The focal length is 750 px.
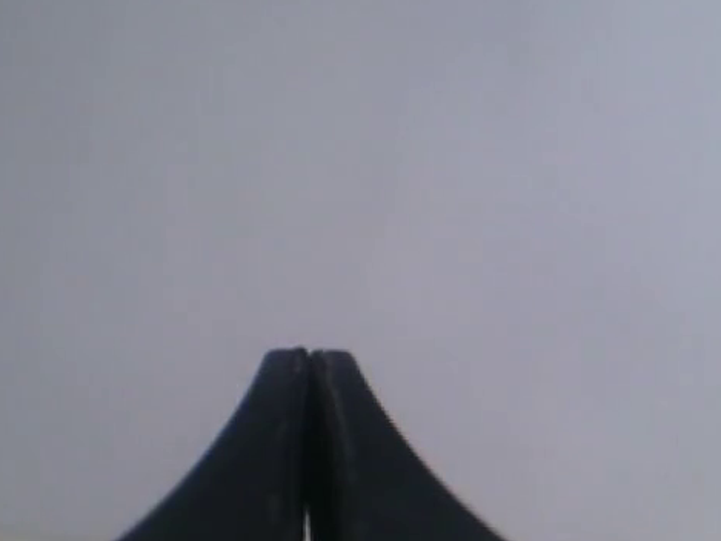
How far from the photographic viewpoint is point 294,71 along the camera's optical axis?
1.958ft

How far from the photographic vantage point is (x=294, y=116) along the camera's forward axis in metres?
0.61

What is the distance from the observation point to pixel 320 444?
0.309 ft

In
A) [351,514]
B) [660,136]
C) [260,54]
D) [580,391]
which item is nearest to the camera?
[351,514]

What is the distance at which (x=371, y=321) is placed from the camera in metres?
0.66

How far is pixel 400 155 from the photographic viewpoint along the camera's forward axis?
2.039 ft

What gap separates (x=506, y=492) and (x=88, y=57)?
1.701 ft

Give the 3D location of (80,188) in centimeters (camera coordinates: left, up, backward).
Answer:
(23.0, 6.7, -60.8)

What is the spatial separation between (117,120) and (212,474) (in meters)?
0.56

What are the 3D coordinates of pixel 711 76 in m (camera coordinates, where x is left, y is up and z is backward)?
(-0.281, 0.157, -0.623)

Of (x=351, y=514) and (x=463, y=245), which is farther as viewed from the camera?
(x=463, y=245)

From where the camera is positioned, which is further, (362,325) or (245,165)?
(362,325)

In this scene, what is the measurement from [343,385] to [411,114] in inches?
20.85

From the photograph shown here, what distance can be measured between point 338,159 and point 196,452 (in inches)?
11.33

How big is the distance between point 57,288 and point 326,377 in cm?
58.0

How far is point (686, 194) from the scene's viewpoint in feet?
2.12

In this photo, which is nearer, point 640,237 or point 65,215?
point 65,215

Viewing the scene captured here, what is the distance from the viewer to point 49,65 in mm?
580

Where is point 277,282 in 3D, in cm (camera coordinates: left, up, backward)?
(7.0, -1.0, -64.1)

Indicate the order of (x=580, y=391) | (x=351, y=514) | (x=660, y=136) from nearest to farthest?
(x=351, y=514), (x=660, y=136), (x=580, y=391)

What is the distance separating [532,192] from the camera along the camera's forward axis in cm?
63.8

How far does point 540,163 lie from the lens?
2.074 feet

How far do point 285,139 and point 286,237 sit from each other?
0.272 ft
